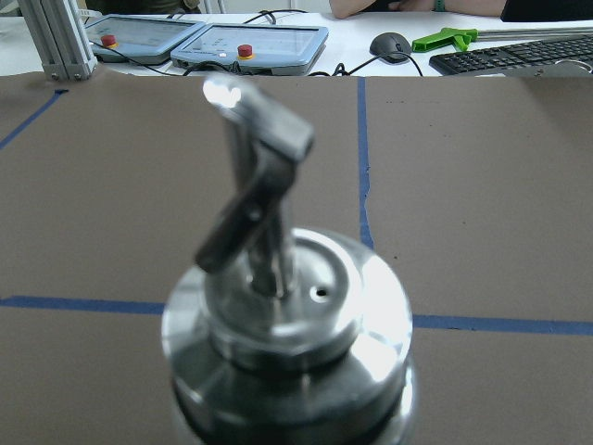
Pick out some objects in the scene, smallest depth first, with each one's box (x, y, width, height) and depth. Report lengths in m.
1. silver metal pump dispenser: [162, 74, 255, 371], 0.131 m
2. black keyboard: [430, 35, 163, 40], 0.862 m
3. black computer mouse: [370, 32, 41, 31], 0.901 m
4. green plastic clamp: [412, 28, 66, 24], 0.929 m

